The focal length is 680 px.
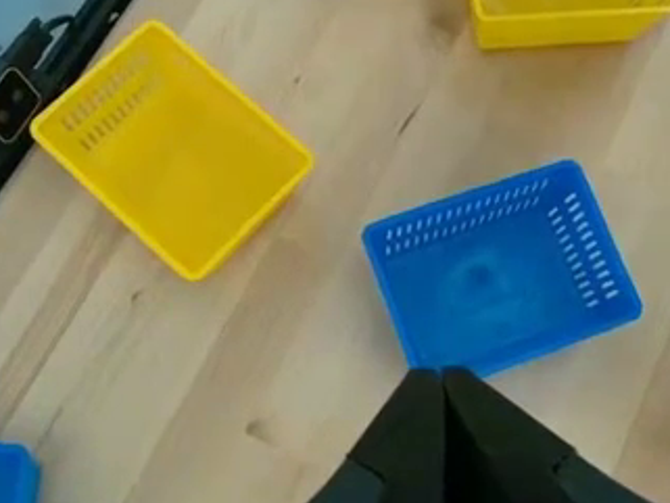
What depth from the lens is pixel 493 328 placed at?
1.533 feet

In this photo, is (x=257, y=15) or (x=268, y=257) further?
(x=257, y=15)

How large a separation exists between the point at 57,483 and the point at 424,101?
0.374m

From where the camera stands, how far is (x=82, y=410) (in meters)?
0.449

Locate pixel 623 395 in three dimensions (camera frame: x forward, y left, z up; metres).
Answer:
(0.456, -0.202, -0.101)

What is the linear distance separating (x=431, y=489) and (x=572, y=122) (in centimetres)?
49.9

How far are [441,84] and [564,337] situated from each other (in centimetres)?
22.1

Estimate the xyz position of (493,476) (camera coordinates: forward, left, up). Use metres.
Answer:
(0.072, -0.018, -0.025)

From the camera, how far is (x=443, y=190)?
498mm

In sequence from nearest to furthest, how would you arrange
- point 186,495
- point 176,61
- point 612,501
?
point 612,501 < point 186,495 < point 176,61

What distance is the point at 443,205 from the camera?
0.435 meters

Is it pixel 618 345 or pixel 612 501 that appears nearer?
pixel 612 501

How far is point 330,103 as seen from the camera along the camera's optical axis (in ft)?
1.697

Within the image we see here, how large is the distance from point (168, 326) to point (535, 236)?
0.884 ft

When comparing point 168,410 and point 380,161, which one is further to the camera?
point 380,161

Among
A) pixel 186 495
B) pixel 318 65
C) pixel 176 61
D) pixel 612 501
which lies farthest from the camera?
pixel 318 65

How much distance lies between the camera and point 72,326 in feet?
1.527

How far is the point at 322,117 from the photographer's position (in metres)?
0.514

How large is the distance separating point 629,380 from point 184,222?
334mm

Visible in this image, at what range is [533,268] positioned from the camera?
48.0 centimetres

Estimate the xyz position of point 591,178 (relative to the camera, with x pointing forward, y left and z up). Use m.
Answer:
(0.502, -0.195, 0.055)

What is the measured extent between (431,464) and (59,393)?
1.427 feet

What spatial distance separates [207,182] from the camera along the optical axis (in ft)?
1.619
